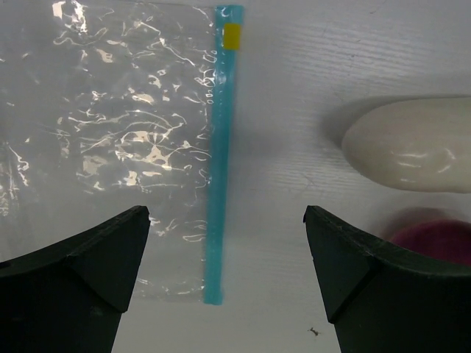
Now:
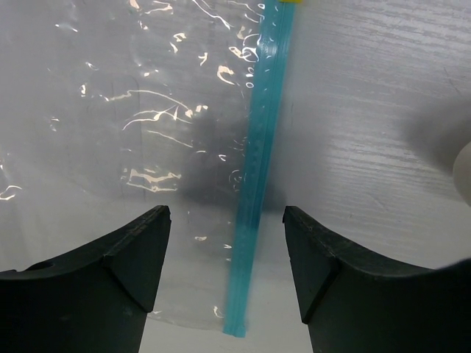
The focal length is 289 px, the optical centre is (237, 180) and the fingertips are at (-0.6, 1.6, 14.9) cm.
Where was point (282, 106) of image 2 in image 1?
[233, 114]
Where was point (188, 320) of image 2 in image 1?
[172, 296]
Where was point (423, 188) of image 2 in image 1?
[334, 166]
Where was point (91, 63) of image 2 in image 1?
[97, 92]
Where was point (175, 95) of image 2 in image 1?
[158, 112]
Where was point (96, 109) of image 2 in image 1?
[99, 124]
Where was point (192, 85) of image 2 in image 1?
[170, 104]
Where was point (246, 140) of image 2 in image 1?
[210, 138]
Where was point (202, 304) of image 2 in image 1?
[183, 279]
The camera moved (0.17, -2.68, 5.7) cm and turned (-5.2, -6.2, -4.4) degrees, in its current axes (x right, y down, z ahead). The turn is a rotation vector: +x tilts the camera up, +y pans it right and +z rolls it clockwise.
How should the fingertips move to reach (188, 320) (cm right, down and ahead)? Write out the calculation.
In image 1: (172, 296)
Lens distortion: small
With the camera's turn undone = (172, 296) rotated by (5.2, 6.2, 4.4) degrees = (198, 261)
Parallax in y = 261 − 320 = -59 px
Pixels from centre = 261 − 180 = 81 px
Depth = (focal length × move down − pixels from centre × move ahead) / parallax = (289 × (-2.68) − 81 × 5.7) / (-59) = (-774.52 − 461.7) / (-59) = -1236.22 / (-59) = 21.0 cm
Right of the camera = (x − centre x) × depth / focal length = (188 − 237) × 21.0 / 289 = -3.6 cm
Down from the camera = (y − centre y) × depth / focal length = (320 − 180) × 21.0 / 289 = 10.2 cm
From the fingertips = (right, down, depth) − fingertips = (-3.6, 10.2, 21.0) − (-0.6, 1.6, 14.9) = (-3.0, 8.6, 6.1) cm
If I closed now, would that point be between the fingertips? no
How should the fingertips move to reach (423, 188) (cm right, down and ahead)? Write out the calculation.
In image 1: (334, 166)
Lens distortion: small
With the camera's turn undone = (334, 166) rotated by (5.2, 6.2, 4.4) degrees = (373, 147)
Parallax in x = 373 − 423 = -50 px
Pixels from centre = 373 − 237 = 136 px
Depth = (focal length × move right − pixels from centre × move ahead) / parallax = (289 × 0.17 − 136 × 5.7) / (-50) = (49.13 − 775.2) / (-50) = -726.07 / (-50) = 14.5 cm
Right of the camera ≈ 9.5 cm
Down from the camera ≈ 0.4 cm
From the fingertips = (right, down, depth) − fingertips = (9.5, 0.4, 14.5) − (-0.6, 1.6, 14.9) = (10.1, -1.2, -0.4) cm
If I closed now, would that point be between the fingertips? no
